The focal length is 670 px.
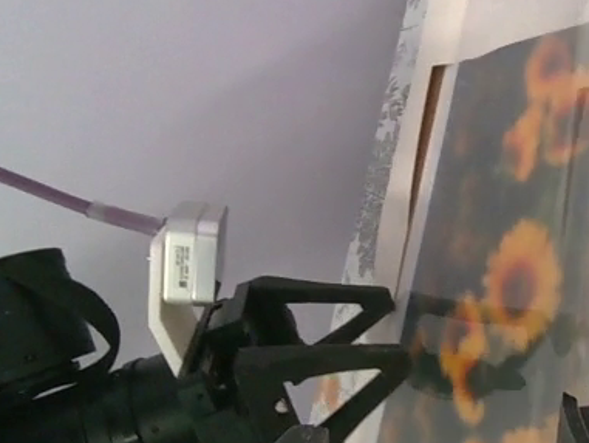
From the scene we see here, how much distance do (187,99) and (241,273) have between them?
13.6cm

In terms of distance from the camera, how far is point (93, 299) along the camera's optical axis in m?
0.366

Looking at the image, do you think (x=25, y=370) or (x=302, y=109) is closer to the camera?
(x=25, y=370)

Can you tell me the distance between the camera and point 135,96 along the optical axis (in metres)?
0.499

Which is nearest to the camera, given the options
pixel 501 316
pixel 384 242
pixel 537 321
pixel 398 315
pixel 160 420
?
pixel 537 321

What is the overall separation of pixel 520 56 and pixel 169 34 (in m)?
0.277

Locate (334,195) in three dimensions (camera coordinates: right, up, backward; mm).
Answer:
(34, 20, -538)

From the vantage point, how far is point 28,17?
477 millimetres

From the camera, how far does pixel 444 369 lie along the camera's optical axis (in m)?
0.324

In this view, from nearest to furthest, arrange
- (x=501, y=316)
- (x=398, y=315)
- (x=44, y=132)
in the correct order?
(x=501, y=316) < (x=398, y=315) < (x=44, y=132)

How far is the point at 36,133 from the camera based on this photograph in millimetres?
491

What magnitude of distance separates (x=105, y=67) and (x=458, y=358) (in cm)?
32.2

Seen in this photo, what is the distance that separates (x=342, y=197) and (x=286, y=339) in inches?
6.85

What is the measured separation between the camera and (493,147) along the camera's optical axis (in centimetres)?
31.4

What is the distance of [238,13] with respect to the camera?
1.647ft

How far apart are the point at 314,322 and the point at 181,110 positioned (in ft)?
0.613

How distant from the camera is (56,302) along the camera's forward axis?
355 millimetres

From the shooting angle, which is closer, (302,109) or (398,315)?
(398,315)

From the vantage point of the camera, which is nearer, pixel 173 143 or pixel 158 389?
pixel 158 389

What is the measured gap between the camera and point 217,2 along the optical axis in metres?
0.498

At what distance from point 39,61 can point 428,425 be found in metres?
0.349

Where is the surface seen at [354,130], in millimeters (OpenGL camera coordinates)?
(50, 72, -531)

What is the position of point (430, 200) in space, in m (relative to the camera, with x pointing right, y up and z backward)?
(0.078, 0.012, -0.372)
